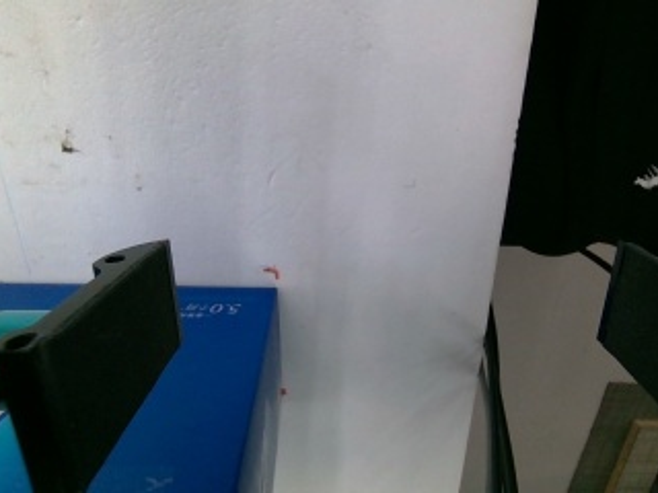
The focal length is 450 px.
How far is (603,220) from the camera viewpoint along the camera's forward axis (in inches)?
14.33

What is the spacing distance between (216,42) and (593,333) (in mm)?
1137

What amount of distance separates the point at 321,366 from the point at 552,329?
36.41 inches

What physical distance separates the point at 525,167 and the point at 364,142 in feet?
0.527

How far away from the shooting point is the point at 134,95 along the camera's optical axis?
0.248 meters

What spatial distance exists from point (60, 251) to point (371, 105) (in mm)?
209

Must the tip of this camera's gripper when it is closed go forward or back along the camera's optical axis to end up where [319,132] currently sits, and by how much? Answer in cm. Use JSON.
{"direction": "forward", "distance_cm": 14.3}

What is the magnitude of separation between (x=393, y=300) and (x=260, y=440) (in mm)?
130

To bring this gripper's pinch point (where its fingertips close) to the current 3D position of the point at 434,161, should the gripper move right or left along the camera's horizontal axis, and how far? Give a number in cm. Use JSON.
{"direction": "right", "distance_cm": 4.8}

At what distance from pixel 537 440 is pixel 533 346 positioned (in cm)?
32.9

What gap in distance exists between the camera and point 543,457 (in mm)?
1228

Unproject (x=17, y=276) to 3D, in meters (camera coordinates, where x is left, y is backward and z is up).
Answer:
(0.196, -0.289, -0.019)

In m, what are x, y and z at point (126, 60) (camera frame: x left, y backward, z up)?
(0.107, -0.241, 0.099)

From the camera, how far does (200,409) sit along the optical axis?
0.191 m

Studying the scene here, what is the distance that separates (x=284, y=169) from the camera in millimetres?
264

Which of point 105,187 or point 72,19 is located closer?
point 72,19

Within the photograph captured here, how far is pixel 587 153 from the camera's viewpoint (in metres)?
0.330

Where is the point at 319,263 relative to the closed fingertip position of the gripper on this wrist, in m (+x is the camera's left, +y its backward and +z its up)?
(0.021, -0.174, -0.004)

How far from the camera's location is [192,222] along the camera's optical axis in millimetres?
276

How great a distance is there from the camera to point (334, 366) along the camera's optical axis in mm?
318

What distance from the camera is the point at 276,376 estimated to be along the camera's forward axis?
0.941ft

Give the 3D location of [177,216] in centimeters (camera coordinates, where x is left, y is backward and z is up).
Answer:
(9.1, -27.4, 1.8)

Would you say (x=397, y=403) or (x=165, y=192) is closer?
(x=165, y=192)

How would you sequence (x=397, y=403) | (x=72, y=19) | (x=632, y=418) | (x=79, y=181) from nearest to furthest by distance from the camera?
(x=72, y=19) → (x=79, y=181) → (x=397, y=403) → (x=632, y=418)

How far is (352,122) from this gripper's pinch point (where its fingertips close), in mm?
162

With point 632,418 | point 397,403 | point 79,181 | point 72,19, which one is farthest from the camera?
point 632,418
